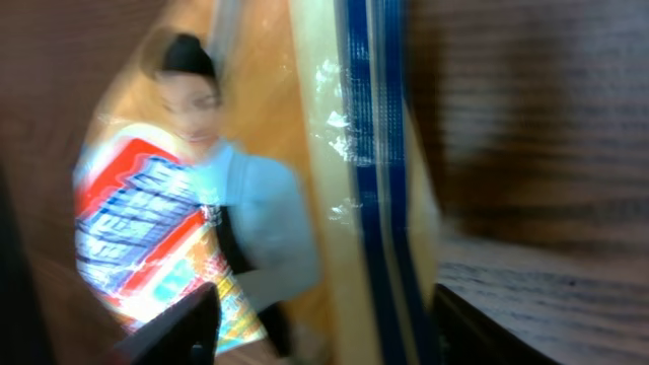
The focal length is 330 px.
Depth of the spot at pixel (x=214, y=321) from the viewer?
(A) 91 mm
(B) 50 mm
(A) 91 mm
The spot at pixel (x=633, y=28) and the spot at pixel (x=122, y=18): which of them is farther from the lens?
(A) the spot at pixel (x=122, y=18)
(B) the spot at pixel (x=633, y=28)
(A) the spot at pixel (x=122, y=18)
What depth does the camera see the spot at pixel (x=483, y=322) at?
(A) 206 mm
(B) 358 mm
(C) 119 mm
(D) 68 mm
(D) 68 mm
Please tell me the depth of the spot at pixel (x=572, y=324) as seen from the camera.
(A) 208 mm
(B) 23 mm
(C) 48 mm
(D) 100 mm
(D) 100 mm
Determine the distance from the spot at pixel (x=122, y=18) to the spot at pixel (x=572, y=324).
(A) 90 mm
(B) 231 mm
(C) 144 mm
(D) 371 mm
(B) 231 mm
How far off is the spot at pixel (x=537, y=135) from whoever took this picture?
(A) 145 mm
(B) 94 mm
(B) 94 mm
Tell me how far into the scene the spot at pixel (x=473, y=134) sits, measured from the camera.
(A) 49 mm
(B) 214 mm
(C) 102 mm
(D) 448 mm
(C) 102 mm
